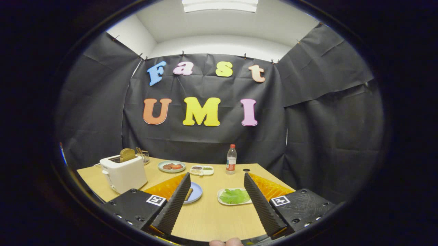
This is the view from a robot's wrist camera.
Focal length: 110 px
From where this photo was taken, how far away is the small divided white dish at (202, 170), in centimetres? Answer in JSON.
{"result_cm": 69.7}

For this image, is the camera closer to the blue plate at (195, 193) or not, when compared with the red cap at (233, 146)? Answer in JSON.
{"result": true}

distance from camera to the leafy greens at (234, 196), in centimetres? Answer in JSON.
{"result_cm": 35.9}

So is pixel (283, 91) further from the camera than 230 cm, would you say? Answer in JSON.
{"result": false}

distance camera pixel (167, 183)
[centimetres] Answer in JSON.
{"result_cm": 10.0}

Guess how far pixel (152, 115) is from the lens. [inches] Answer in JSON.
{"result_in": 38.8}

